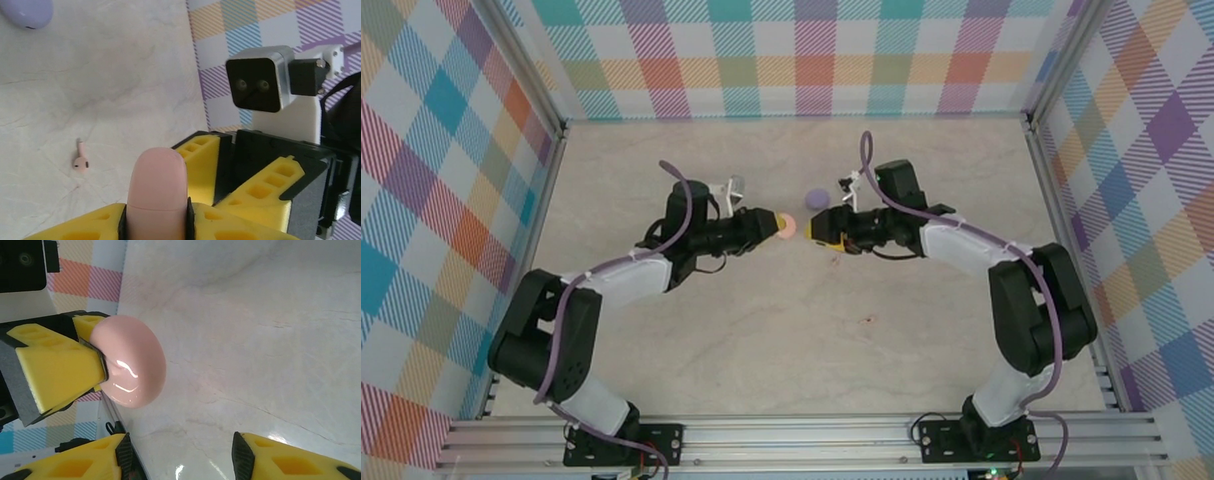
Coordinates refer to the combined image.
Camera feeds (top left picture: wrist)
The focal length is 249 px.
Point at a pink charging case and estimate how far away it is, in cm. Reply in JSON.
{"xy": [157, 192], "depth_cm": 7.7}
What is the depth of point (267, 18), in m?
0.64
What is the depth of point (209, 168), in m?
0.19
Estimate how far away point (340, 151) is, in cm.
15.8
